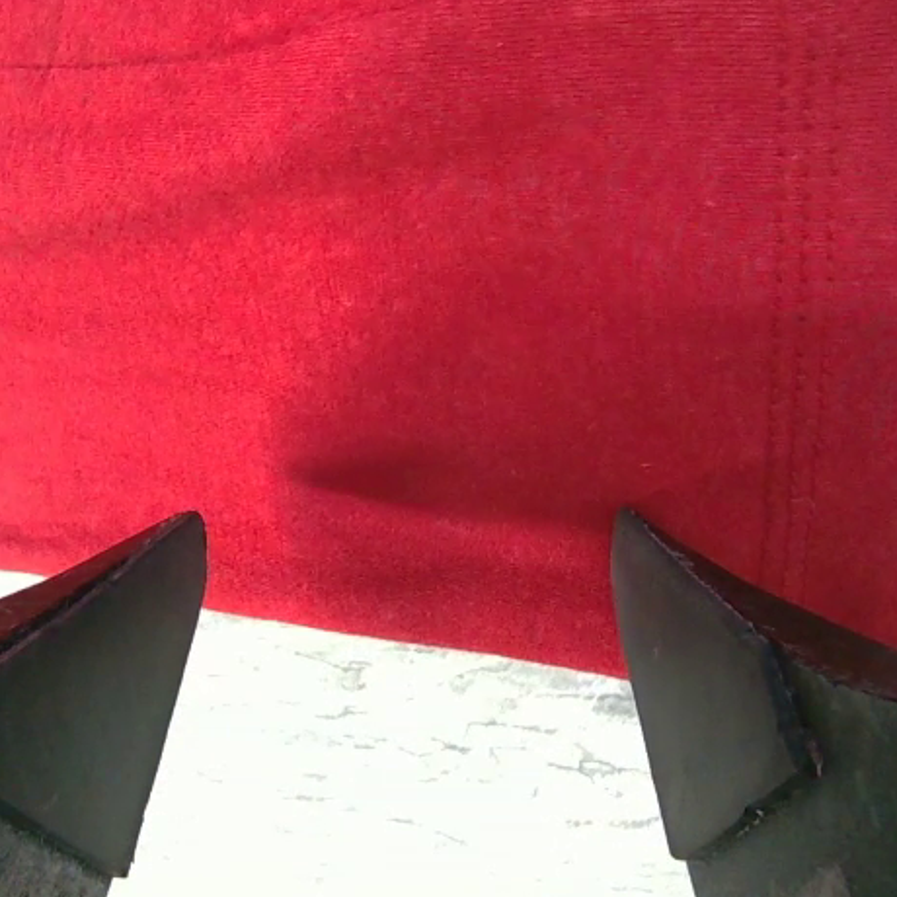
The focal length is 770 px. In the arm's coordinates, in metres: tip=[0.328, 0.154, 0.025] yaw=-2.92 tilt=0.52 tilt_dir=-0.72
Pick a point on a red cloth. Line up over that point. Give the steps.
Red cloth: at (402, 275)
Where the gripper would land: (424, 504)
Offset right in the image ≈ -0.004 m
Offset up in the image ≈ 0.048 m
Image right, in the arm's axes = (cos(yaw), sin(yaw)) = (cos(-2.92), sin(-2.92)) = (-0.976, -0.220)
Image up, in the arm's axes = (-sin(yaw), cos(yaw)) = (0.220, -0.976)
Move = offset right × image right + offset up × image up = -0.004 × (-0.976, -0.220) + 0.048 × (0.220, -0.976) = (0.014, -0.046) m
New position = tip + move = (0.328, 0.154) + (0.014, -0.046) = (0.342, 0.108) m
Length of the move = √(0.014² + (-0.046)²) = 0.048 m
Lined up to begin with (within 0.02 m)? 0.048 ≥ 0.02, so no
